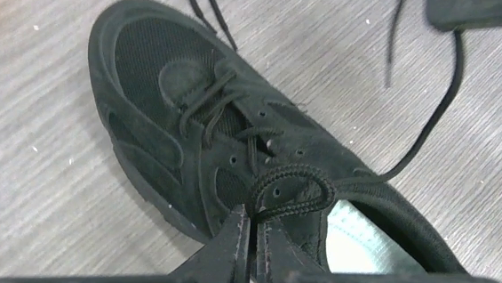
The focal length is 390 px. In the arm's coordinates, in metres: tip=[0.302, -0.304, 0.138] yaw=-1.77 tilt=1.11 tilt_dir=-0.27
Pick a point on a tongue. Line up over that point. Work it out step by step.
Tongue: at (184, 83)
Spot straight below the gripper: (229, 233)
Error right in the image ~ -0.031 m
Error up in the image ~ 0.076 m
Image right, in the arm's axes = (cos(yaw), sin(yaw)) = (cos(-1.77), sin(-1.77)) = (-0.198, -0.980)
Image up, in the arm's axes = (-sin(yaw), cos(yaw)) = (0.980, -0.198)
Move = error right * image right + error up * image up = -0.031 * (-0.198, -0.980) + 0.076 * (0.980, -0.198) = (0.081, 0.015) m
Goal = tip + move = (0.302, -0.304) + (0.081, 0.015) = (0.383, -0.289) m
Distance to move = sqrt(0.081**2 + 0.015**2) = 0.082 m
Lined up to begin with (within 0.02 m)? 0.082 >= 0.02, so no
